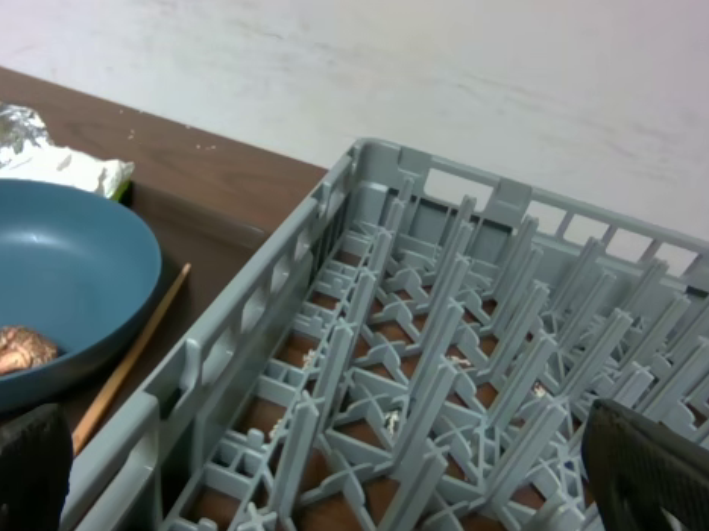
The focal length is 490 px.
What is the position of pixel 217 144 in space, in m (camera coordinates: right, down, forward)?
(-0.172, -0.152, 0.613)

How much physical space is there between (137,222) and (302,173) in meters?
0.288

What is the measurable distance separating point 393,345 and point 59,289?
23.7 cm

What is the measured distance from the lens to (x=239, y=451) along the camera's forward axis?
25.6cm

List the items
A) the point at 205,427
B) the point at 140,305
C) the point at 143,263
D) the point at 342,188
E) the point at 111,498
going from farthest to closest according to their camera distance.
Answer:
the point at 342,188, the point at 143,263, the point at 140,305, the point at 205,427, the point at 111,498

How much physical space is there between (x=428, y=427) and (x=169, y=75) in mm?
562

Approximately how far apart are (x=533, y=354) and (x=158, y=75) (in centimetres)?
57.4

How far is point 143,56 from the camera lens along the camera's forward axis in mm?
614

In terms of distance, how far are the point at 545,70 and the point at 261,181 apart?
0.328 m

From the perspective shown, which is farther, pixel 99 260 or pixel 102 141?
pixel 102 141

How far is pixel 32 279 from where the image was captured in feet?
1.097

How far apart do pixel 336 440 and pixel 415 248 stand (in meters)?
0.242

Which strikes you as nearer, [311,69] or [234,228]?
[234,228]

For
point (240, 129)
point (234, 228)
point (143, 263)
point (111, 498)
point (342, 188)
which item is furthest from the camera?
point (240, 129)

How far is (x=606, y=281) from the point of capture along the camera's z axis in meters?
0.442

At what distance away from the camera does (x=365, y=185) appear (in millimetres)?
470

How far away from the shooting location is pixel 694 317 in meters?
0.453

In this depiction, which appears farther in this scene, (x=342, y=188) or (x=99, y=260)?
(x=342, y=188)

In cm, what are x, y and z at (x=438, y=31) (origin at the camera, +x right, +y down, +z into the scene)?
(8.9, -25.1, 52.8)

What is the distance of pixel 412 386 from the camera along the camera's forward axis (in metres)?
0.315

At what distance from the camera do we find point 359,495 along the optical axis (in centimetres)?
24.8

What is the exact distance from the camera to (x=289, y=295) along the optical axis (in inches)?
12.63

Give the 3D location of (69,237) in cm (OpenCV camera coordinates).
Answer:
(-21.3, -2.1, 35.7)
